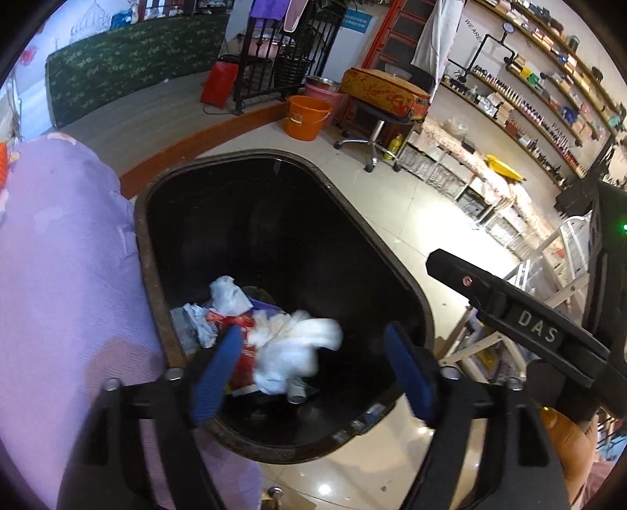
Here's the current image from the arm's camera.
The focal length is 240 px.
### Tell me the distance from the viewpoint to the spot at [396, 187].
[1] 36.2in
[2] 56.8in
[2]

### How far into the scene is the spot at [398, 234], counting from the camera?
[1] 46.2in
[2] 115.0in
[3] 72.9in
[1]

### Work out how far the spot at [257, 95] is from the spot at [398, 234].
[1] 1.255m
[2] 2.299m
[1]

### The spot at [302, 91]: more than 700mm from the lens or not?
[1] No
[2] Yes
[2]

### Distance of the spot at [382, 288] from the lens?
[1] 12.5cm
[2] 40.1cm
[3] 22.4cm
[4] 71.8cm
[3]

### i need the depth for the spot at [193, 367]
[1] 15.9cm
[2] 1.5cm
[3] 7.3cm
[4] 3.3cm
[3]

